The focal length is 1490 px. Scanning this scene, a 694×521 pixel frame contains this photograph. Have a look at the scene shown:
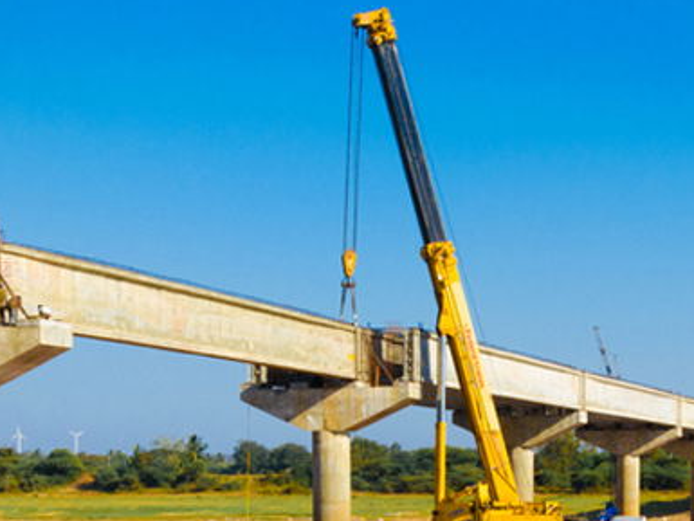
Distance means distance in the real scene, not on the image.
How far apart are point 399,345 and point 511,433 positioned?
1910 cm

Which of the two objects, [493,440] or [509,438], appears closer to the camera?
[493,440]

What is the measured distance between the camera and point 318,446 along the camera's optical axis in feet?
191

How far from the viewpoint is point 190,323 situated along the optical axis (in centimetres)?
4893

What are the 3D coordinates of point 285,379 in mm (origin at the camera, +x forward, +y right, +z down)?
(59092, -2421, 4723)

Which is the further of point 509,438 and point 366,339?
point 509,438

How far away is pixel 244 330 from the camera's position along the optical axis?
51.7m

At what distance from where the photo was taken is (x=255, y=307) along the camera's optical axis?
2053 inches

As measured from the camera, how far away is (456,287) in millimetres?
59707

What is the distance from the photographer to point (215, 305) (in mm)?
50200

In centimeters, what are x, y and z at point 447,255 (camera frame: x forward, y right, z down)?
(5982, 406, -21)

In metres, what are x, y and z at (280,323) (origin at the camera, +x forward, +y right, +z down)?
(53.85, -2.39, 2.28)

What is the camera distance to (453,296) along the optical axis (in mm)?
59698

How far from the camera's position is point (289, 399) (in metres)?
58.3

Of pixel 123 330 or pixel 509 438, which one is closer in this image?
pixel 123 330

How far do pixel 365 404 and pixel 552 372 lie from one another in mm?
19887

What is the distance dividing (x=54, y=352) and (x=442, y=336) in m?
22.9

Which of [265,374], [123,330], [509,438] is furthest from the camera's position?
[509,438]

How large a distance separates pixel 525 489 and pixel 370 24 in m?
25.8

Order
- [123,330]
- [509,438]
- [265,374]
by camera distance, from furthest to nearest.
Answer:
1. [509,438]
2. [265,374]
3. [123,330]

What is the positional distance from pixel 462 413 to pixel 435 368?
172 inches

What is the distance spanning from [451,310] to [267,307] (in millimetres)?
9790

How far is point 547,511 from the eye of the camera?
57.8 meters
